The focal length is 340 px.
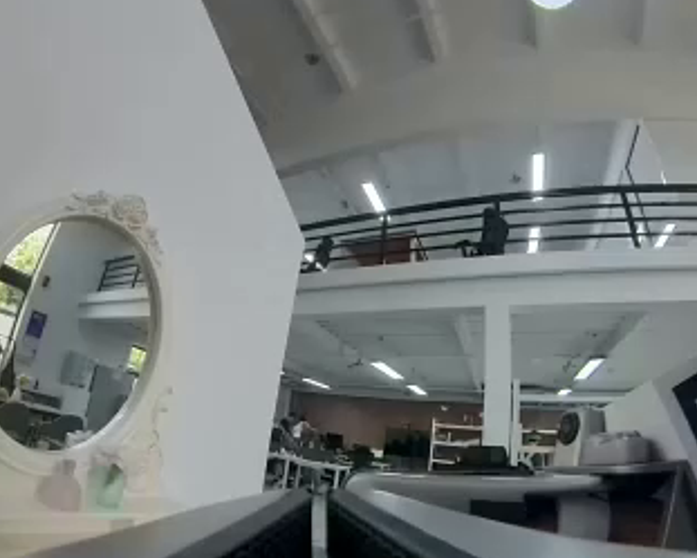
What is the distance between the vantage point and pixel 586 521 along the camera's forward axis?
8.7 centimetres

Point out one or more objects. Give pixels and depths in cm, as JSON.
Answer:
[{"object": "pinkish container", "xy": [59, 485], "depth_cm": 50.6}]

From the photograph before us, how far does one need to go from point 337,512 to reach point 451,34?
17.741 ft

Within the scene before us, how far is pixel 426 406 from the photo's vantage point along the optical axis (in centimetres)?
571.6

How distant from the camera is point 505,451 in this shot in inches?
84.41

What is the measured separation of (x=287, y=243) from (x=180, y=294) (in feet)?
2.282

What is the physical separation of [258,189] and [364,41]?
4.106 m

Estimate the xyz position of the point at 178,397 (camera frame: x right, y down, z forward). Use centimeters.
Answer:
(-48.6, 33.2, 85.7)

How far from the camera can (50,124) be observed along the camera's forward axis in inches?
23.08

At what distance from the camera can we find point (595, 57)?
3.739 meters

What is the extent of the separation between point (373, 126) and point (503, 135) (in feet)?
6.141

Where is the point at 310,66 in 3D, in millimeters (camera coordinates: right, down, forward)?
(-503, -3007, 4413)

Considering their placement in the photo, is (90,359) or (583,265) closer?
(90,359)

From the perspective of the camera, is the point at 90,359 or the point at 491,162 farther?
the point at 491,162

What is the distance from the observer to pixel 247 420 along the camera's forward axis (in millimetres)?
1151

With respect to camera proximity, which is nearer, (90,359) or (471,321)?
(90,359)

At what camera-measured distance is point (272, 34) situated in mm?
4069

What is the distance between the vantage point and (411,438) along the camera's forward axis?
18.601 feet
